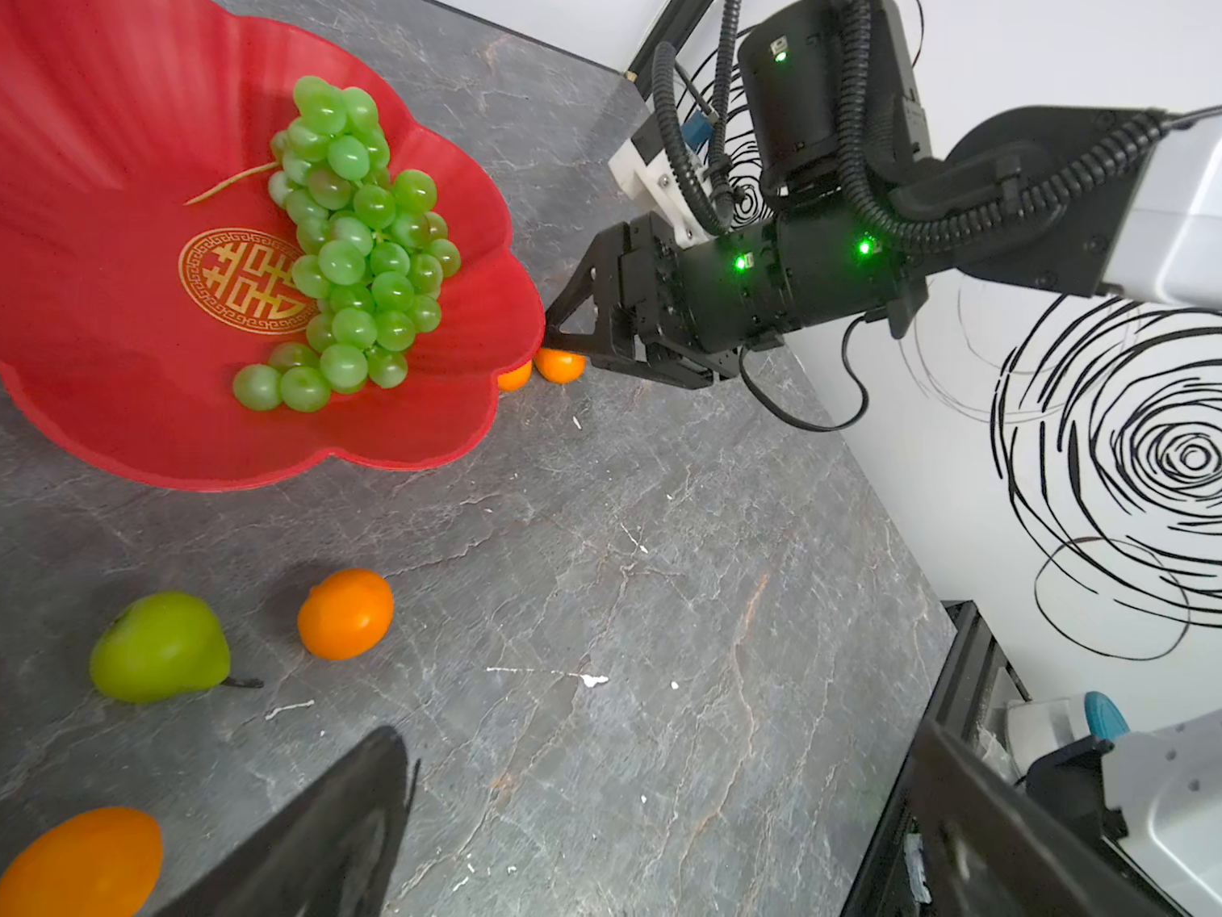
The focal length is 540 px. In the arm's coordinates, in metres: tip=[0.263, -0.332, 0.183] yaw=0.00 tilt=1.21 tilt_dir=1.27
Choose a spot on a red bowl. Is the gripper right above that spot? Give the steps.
Red bowl: pixel (59, 115)
Where the gripper would land: (368, 821)
Gap right in the picture ≈ -0.196 m
Gap up in the picture ≈ 0.228 m
Picture right, in the arm's axes = (cos(yaw), sin(yaw)) = (cos(0.00), sin(0.00)) = (1.000, 0.000)
Picture up, in the arm's axes = (-sin(yaw), cos(yaw)) = (0.000, 1.000)
Move = gap right × picture right + gap up × picture up = -0.196 × (1.000, 0.000) + 0.228 × (0.000, 1.000) = (-0.196, 0.228) m
Target = tip + move = (0.263, -0.332) + (-0.196, 0.228) = (0.067, -0.104) m
Length of the move = √((-0.196)² + 0.228²) = 0.301 m
Lined up (within 0.02 m)? 0.301 ≥ 0.02, so no
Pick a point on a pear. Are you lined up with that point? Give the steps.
Pear: pixel (160, 648)
Where the gripper would land: (368, 821)
Gap right in the picture ≈ -0.081 m
Gap up in the picture ≈ 0.039 m
Picture right, in the arm's axes = (cos(yaw), sin(yaw)) = (cos(0.00), sin(0.00)) = (1.000, 0.000)
Picture up, in the arm's axes = (-sin(yaw), cos(yaw)) = (0.000, 1.000)
Move = gap right × picture right + gap up × picture up = -0.081 × (1.000, 0.000) + 0.039 × (0.000, 1.000) = (-0.081, 0.039) m
Target = tip + move = (0.263, -0.332) + (-0.081, 0.039) = (0.182, -0.293) m
Length of the move = √((-0.081)² + 0.039²) = 0.090 m
Lined up (within 0.02 m)? 0.090 ≥ 0.02, so no
